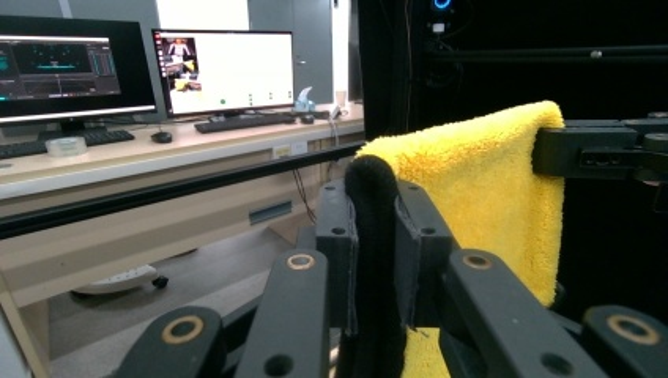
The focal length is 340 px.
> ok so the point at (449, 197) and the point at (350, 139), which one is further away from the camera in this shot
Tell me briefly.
The point at (350, 139) lies farther out.
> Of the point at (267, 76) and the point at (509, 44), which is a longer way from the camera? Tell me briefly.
I'd go with the point at (267, 76).
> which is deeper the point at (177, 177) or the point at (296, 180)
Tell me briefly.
Farther: the point at (296, 180)
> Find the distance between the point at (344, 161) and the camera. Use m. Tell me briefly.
It's 1.7 m away.
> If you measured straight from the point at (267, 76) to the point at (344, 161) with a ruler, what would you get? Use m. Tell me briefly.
About 0.6 m, straight-line.
